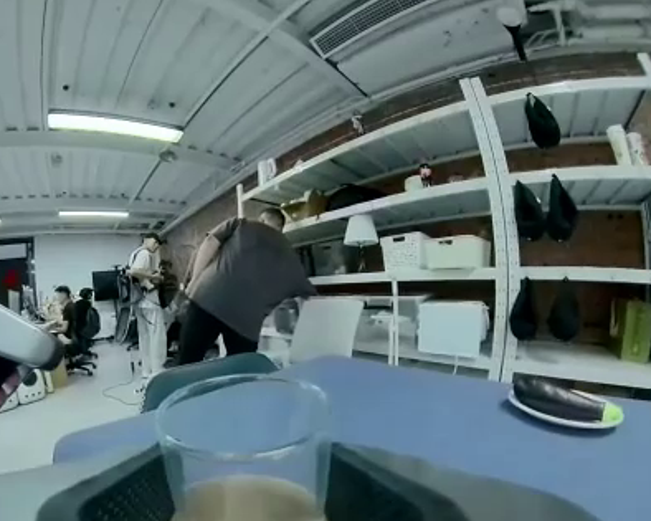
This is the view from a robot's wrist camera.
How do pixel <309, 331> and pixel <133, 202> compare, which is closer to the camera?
pixel <309, 331>
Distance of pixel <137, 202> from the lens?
3.70 m
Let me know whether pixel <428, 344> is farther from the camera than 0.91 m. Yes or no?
yes
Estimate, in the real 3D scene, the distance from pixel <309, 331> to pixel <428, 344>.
0.62 m
